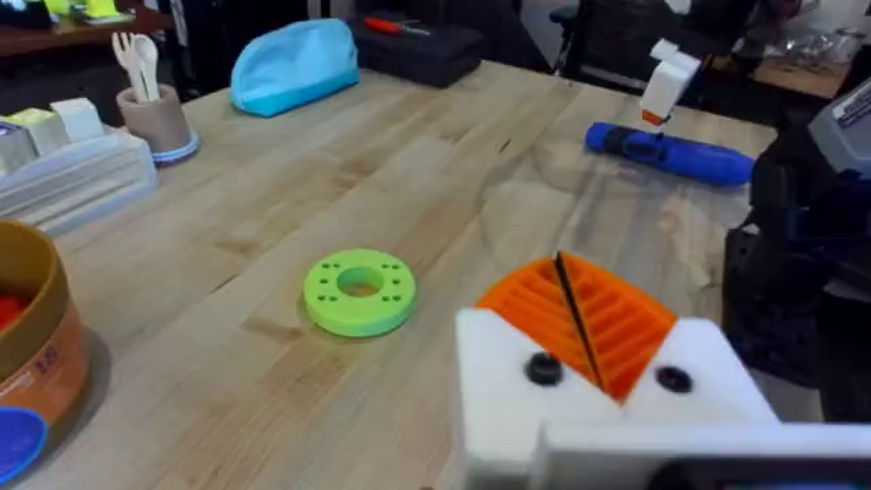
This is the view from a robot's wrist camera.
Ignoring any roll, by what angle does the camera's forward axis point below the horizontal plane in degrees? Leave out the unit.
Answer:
37
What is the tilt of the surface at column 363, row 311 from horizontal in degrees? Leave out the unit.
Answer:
6
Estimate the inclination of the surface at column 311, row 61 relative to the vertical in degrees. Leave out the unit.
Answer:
29
